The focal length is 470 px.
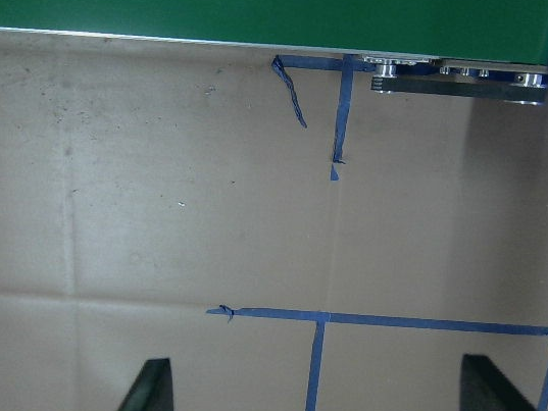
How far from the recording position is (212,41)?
0.33m

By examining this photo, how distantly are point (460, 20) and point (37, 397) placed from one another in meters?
0.53

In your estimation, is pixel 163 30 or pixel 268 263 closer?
pixel 163 30

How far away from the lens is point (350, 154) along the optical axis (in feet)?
1.39

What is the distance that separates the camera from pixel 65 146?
1.411ft

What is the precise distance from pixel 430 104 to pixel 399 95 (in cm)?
2.8

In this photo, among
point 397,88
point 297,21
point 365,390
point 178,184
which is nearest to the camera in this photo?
point 297,21

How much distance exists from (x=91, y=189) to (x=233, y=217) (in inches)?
5.25

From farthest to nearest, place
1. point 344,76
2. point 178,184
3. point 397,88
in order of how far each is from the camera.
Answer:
point 178,184 > point 344,76 > point 397,88

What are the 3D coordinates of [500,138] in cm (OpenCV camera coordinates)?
(20.1, -6.0, 41.7)

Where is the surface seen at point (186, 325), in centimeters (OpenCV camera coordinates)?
(-8.7, 12.0, 47.6)

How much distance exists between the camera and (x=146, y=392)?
0.12 meters

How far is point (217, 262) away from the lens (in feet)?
1.50

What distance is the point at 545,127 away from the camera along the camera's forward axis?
0.41m

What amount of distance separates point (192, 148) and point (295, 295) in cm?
17.2

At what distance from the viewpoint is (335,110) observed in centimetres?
41.5

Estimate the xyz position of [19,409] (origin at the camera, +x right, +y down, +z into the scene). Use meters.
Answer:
(-0.270, 0.217, 0.508)

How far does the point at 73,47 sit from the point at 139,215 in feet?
0.52

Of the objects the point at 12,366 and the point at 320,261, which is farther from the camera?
the point at 12,366

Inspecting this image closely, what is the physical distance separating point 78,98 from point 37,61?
45 mm

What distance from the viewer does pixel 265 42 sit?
0.33m

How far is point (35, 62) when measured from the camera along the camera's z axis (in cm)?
41.0

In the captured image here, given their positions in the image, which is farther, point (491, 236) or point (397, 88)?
point (491, 236)
